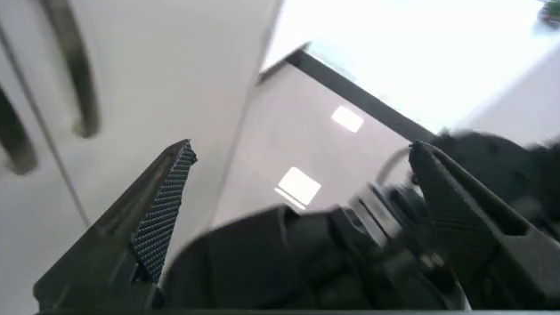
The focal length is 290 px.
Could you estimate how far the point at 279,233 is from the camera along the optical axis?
0.844 ft

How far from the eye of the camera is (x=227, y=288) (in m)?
0.239

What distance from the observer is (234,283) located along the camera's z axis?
0.786 feet

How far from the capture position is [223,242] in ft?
0.876
